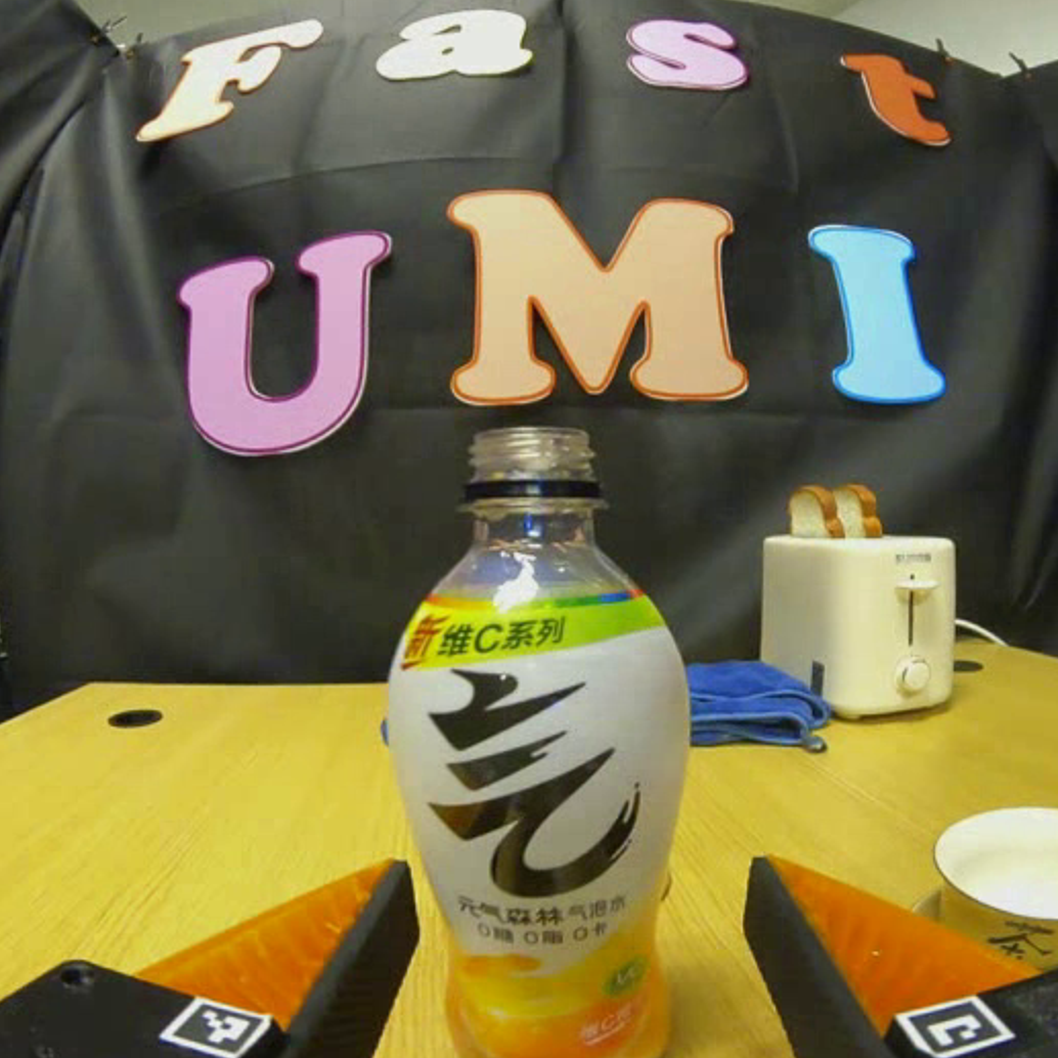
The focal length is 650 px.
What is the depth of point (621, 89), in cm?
66.3
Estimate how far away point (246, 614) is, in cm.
68.9
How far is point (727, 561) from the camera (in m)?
0.75
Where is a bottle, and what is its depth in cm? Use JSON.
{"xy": [541, 799], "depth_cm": 11.2}
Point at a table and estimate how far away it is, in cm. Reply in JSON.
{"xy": [97, 819], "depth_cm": 30.3}
